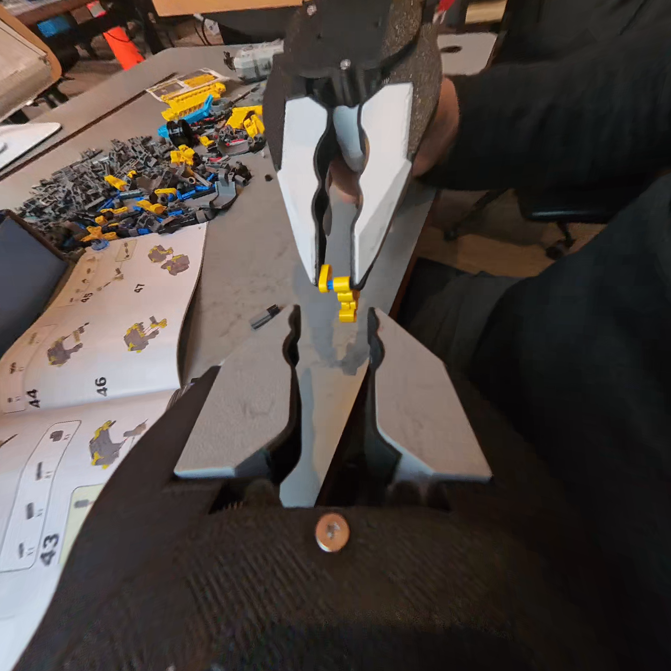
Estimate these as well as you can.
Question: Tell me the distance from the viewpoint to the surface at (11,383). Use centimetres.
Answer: The camera is 18.8 centimetres from the surface at (11,383).

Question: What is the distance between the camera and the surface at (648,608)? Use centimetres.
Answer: 9.9 centimetres.

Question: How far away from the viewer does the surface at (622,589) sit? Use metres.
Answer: 0.105 metres, roughly.

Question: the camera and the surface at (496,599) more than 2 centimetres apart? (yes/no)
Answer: Yes

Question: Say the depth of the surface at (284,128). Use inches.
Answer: The depth is 6.0 inches.

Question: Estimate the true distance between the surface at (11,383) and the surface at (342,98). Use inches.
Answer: I get 10.9 inches.

